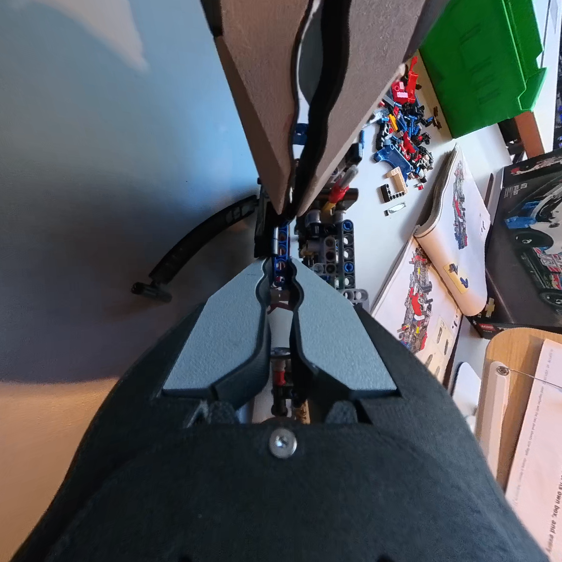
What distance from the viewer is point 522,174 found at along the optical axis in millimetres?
556

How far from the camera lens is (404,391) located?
64 millimetres

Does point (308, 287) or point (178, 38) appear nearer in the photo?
point (308, 287)

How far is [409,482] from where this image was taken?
0.145ft

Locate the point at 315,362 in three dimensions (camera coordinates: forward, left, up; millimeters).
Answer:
(72, -11, -25)

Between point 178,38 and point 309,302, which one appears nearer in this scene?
point 309,302

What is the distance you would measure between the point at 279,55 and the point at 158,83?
0.524ft

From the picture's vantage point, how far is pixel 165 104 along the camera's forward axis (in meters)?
0.177

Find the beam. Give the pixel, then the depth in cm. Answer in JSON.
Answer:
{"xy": [282, 243], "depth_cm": 12.8}

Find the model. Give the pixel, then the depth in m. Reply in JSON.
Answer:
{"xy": [334, 252], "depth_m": 0.140}

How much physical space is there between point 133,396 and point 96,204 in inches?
5.63

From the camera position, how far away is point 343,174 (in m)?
0.134

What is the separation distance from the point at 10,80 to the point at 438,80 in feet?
1.801

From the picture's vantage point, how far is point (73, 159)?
14.6 centimetres

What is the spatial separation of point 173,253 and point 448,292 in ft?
1.386

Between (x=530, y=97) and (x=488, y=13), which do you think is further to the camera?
(x=530, y=97)

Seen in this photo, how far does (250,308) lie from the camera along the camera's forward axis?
93 mm

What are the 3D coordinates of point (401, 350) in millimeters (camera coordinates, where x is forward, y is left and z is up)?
(76, -39, -22)

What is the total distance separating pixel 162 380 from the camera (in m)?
0.066

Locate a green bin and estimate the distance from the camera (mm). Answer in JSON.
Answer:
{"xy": [486, 67], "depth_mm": 354}
